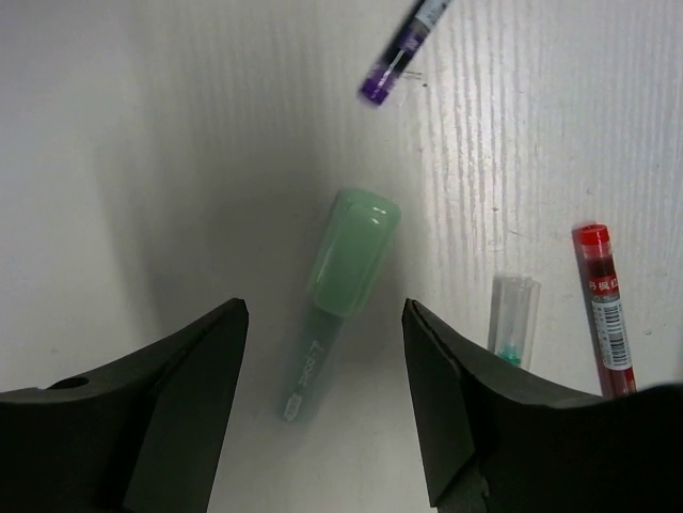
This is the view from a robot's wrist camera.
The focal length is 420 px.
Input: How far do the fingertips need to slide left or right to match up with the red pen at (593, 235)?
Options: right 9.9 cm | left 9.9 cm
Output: right 9.9 cm
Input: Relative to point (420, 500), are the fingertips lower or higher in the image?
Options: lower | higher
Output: higher
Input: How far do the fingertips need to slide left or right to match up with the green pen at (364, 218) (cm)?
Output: Right 1.4 cm
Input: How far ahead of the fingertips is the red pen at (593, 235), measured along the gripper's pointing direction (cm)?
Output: 2.3 cm
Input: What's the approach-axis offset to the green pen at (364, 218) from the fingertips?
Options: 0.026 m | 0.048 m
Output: 0.026 m
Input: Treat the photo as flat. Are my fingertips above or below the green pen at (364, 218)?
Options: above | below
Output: below
